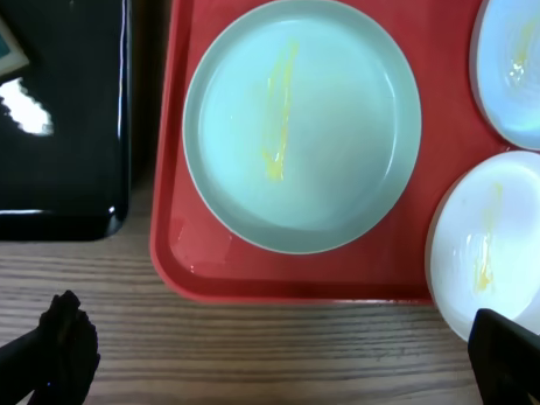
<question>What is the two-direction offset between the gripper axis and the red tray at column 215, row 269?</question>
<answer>left: 5 centimetres / down: 11 centimetres</answer>
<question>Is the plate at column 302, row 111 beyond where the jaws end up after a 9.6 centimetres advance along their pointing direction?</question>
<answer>yes</answer>
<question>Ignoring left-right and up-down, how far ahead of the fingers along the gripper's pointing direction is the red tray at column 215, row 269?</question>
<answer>17 centimetres</answer>
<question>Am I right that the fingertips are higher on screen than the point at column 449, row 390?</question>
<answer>yes</answer>
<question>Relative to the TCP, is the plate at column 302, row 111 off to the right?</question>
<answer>yes</answer>
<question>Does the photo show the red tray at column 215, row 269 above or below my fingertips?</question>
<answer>above</answer>
